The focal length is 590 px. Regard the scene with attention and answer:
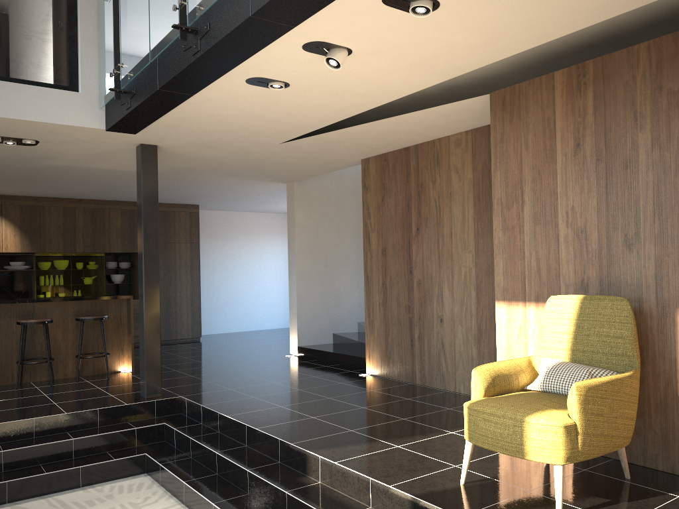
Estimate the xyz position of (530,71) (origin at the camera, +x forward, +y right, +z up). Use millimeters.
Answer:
(5186, 1687, 1682)

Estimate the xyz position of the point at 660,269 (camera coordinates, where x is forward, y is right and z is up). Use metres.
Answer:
(3.65, 1.99, -0.04)

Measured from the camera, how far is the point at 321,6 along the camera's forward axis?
10.1 ft

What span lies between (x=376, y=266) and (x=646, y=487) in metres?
4.19

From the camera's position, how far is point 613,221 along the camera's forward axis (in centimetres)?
389

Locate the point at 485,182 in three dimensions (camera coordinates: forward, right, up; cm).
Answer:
(578, 144, 79)

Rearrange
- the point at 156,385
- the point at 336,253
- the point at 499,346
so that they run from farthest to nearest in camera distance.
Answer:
the point at 336,253, the point at 156,385, the point at 499,346

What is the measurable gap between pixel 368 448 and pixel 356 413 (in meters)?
1.07

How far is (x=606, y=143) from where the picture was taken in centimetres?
392

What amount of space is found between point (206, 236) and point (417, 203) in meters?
7.22

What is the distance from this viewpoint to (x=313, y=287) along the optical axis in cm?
922

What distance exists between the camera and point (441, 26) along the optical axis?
3402mm

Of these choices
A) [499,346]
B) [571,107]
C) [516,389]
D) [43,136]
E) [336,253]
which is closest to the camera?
[516,389]

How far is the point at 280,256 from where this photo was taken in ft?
45.3

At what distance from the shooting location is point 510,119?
14.9 feet

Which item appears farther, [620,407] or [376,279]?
[376,279]

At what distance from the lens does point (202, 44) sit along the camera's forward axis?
12.1ft

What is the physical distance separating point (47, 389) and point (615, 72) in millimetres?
6585

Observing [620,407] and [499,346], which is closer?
[620,407]

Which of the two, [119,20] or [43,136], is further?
[43,136]

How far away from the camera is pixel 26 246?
391 inches

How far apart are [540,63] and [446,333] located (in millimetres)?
2790

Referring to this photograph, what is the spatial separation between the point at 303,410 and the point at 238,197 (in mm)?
6114
